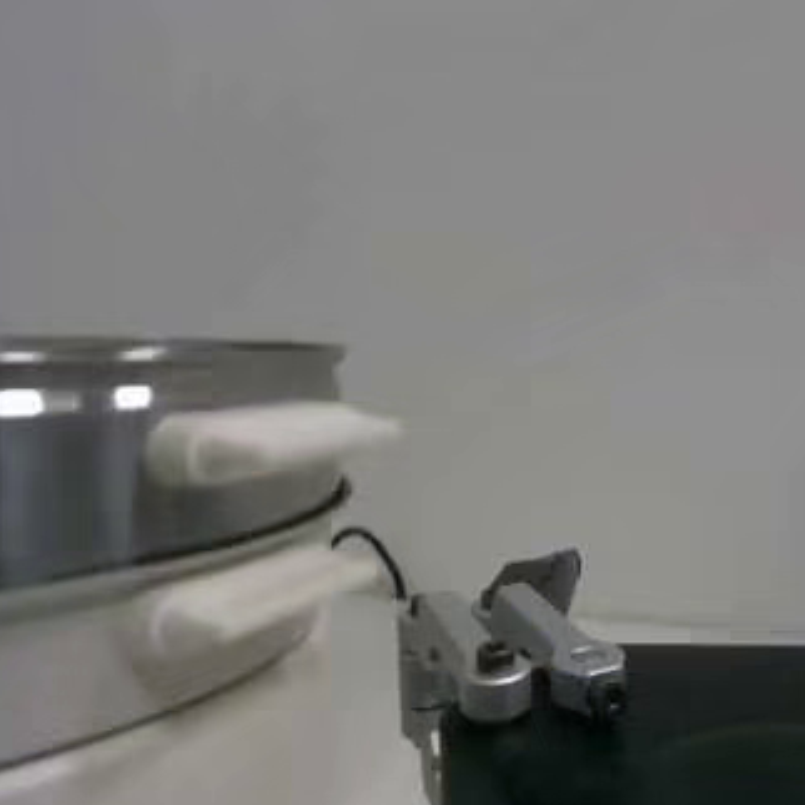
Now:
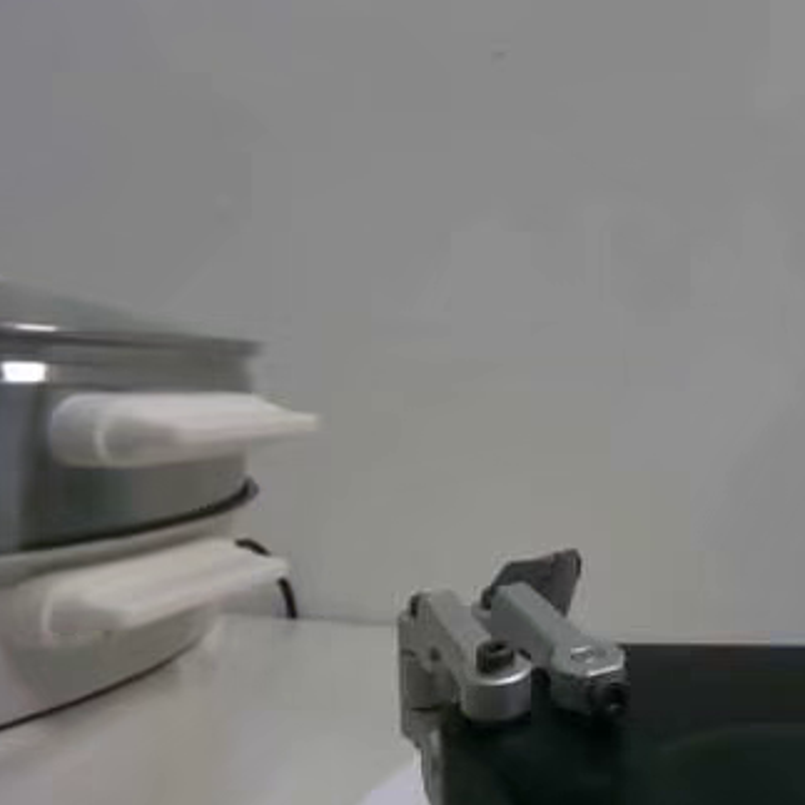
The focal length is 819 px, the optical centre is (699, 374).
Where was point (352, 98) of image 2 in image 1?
[434, 94]
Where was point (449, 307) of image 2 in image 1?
[534, 298]
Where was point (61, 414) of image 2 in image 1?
[157, 439]
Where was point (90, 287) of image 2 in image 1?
[205, 290]
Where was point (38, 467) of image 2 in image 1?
[142, 488]
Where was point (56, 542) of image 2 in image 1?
[165, 554]
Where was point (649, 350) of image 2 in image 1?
[733, 334]
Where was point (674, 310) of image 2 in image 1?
[757, 293]
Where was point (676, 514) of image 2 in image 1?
[765, 500]
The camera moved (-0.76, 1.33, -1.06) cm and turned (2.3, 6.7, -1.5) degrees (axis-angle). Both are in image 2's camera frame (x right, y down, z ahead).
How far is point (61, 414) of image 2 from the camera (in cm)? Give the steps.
In image 1: (157, 439)
Lens distortion: too large to triangulate
Depth by eye ≈ 26.1 cm
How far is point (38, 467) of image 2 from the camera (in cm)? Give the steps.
In image 1: (142, 488)
Lens distortion: too large to triangulate
Depth by eye ≈ 25.7 cm
